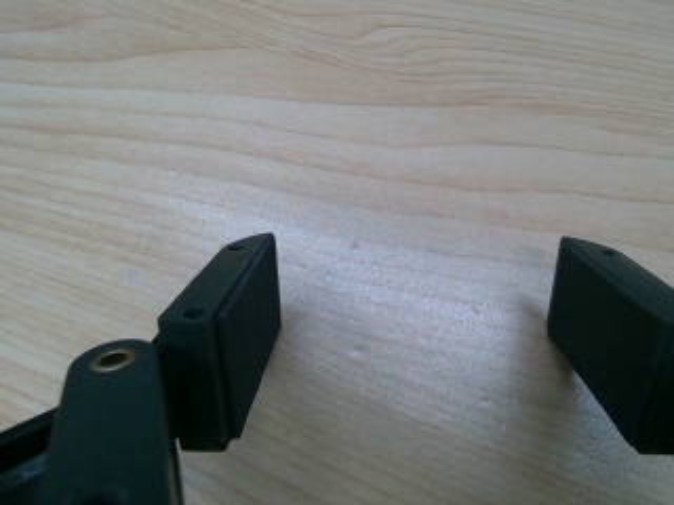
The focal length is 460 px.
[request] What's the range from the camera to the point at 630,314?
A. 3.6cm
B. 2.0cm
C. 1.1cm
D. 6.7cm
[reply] D
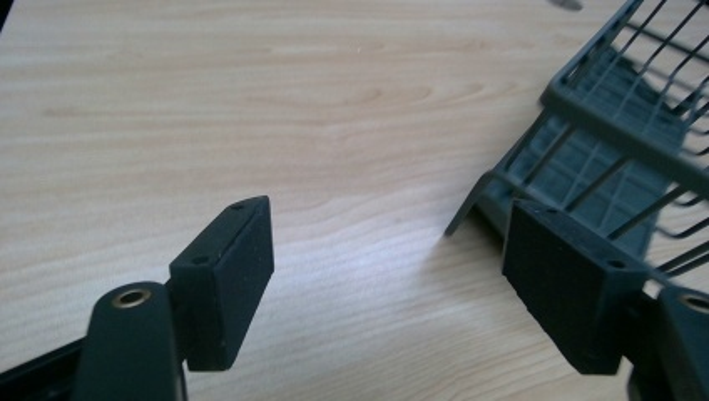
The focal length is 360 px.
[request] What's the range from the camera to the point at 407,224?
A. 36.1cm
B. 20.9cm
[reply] B
